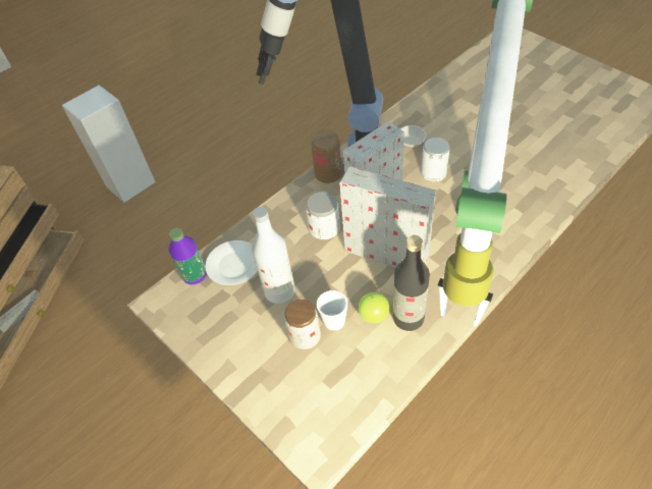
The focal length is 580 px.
[request] The spot at (618, 406) and the bottle @ (411, 287): which of them is farther from the lens? Use a full sentence.
[reply] When the spot at (618, 406) and the bottle @ (411, 287) are compared by camera distance, the farther is the spot at (618, 406).
[request] How much distance separates the camera from the box @ (384, 216)? Use a full sentence.
[reply] From where the picture was taken, the box @ (384, 216) is about 134 cm away.
[request] Determine whether the spot at (71, 242) or the jar @ (323, 215) is closer to the camera. Use a full sentence.
[reply] For the spot at (71, 242) versus the jar @ (323, 215), closer to the camera is the jar @ (323, 215).
[request] Which of the spot at (161, 419) or the spot at (403, 308) is the shorter distance from the camera? Use a full sentence.
[reply] In the comparison between the spot at (161, 419) and the spot at (403, 308), the closer to the camera is the spot at (403, 308).
[request] Please determine how far apart the box @ (384, 216) and the bottle @ (411, 287) are. Use a full sentence.
[reply] Going straight from the box @ (384, 216) to the bottle @ (411, 287) covers 20 cm.
[request] Answer this for the image: the spot at (592, 85) closer to the camera than the spot at (90, 321)?
[reply] yes
[request] What depth does the camera see the spot at (529, 152) at? Use a full sentence.
[reply] In this image, the depth of the spot at (529, 152) is roughly 169 cm.
